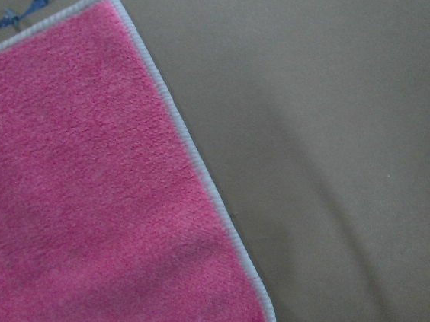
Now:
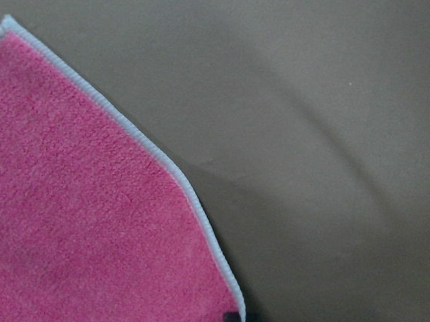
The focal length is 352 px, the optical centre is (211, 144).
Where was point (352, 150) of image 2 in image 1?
[376, 240]
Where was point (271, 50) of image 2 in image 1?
[320, 124]
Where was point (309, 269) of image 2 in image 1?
out of view
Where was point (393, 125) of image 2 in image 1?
[420, 226]
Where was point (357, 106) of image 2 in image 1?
[389, 199]
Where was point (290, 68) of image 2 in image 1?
[334, 146]
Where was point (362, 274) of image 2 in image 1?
out of view
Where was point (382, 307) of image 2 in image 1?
out of view
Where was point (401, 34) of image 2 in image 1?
out of view
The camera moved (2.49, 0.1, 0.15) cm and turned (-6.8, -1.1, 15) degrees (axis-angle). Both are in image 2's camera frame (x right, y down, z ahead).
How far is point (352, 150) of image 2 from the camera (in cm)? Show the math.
Match in image 1: (376, 240)
Lens distortion: small
Without the rotation = (376, 240) rotated by (6.8, 1.1, -15) degrees = (395, 152)
Shift in x = 395 - 352 = 43 px
Pixels from centre = 395 - 211 = 184 px
Depth = (focal length * move right - pixels from centre * move ahead) / shift = (352 * 2.49 - 184 * 0.15) / 43 = (876.48 - 27.6) / 43 = 848.88 / 43 = 19.7 cm
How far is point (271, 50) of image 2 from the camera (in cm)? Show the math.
Match in image 1: (320, 124)
Lens distortion: small
Without the rotation = (320, 124) rotated by (6.8, 1.1, -15) degrees = (315, 52)
Shift in x = 315 - 271 = 44 px
Pixels from centre = 315 - 211 = 104 px
Depth = (focal length * move right - pixels from centre * move ahead) / shift = (352 * 2.49 - 104 * 0.15) / 44 = (876.48 - 15.6) / 44 = 860.88 / 44 = 19.6 cm
